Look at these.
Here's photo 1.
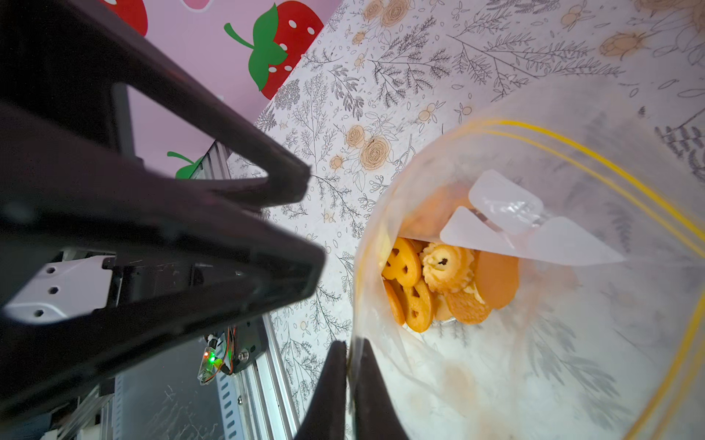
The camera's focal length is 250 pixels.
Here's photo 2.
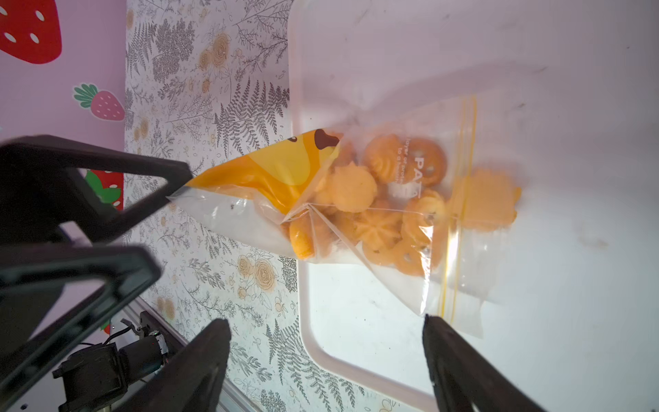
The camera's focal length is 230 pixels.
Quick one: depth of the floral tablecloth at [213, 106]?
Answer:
Somewhere near 36.0 centimetres.
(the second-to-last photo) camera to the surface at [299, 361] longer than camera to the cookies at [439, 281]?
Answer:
Yes
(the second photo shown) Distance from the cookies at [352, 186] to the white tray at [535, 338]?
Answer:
Best guess: 16.3 centimetres.
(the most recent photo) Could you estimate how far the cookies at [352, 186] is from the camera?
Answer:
Its depth is about 17.9 centimetres.
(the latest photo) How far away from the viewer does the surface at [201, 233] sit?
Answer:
Around 39.1 centimetres.
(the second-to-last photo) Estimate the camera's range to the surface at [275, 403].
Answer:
Around 29.6 centimetres.
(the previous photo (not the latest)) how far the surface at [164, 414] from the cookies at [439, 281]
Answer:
They're about 52.2 centimetres apart.
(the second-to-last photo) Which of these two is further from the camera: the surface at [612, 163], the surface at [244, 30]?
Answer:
The surface at [244, 30], it's more distant.
